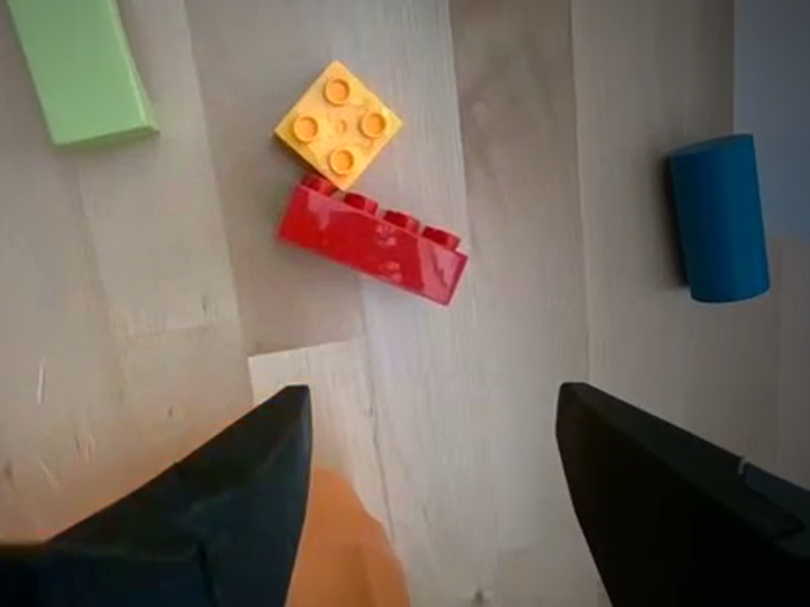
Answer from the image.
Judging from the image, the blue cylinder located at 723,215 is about 63 mm long.
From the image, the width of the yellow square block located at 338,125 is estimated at 31 mm.
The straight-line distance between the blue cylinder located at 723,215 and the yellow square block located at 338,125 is 150 mm.
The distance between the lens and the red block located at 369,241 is 214 mm.
